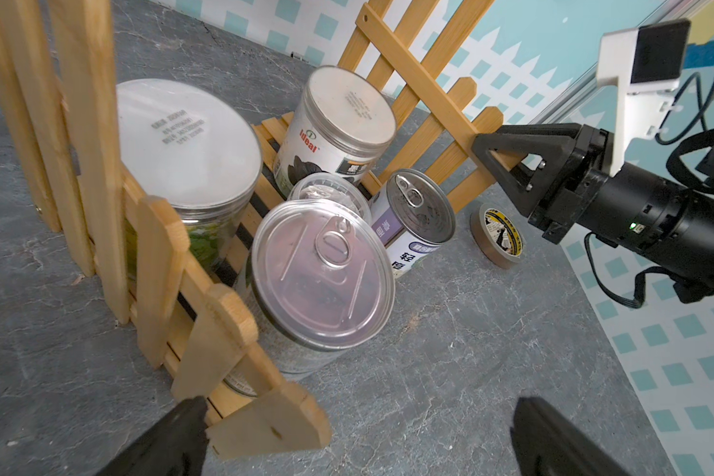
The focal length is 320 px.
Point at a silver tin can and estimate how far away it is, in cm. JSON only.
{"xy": [314, 282], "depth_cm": 15.2}
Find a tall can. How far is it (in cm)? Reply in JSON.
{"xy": [343, 125], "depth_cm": 25.3}
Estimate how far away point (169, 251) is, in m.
0.105
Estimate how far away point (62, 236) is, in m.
0.229
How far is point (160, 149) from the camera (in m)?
0.160
